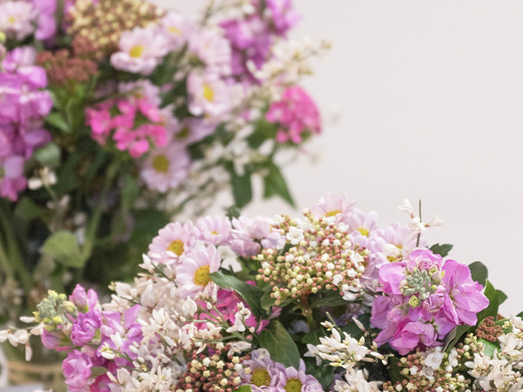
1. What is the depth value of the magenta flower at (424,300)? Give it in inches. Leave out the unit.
35.6
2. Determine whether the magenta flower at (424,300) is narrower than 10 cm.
yep
